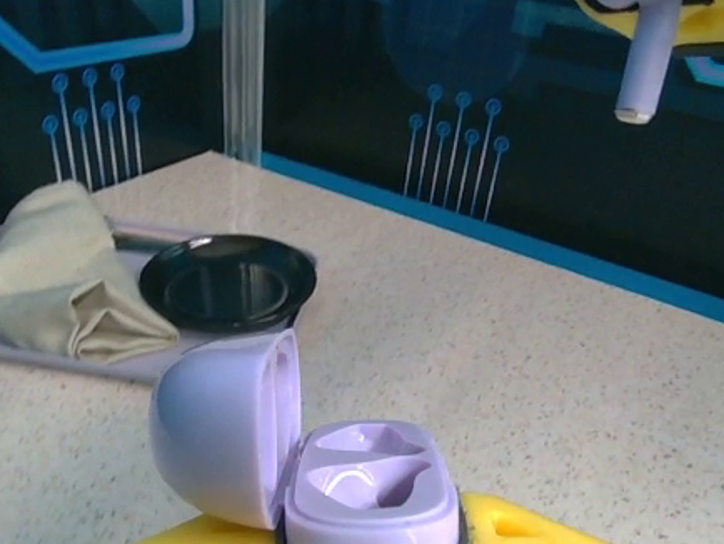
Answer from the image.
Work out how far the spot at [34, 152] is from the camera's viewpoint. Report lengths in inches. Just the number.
26
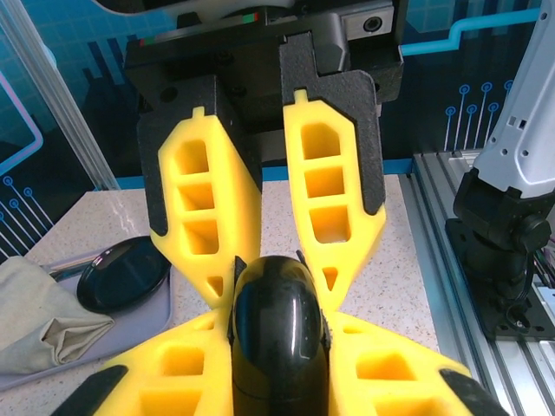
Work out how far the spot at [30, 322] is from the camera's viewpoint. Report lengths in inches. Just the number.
18
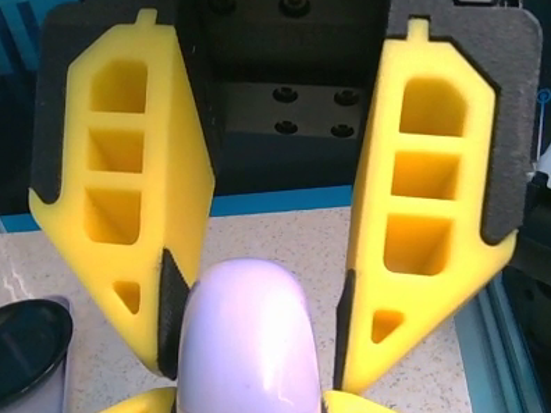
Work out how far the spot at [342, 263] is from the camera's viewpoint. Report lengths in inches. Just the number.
23
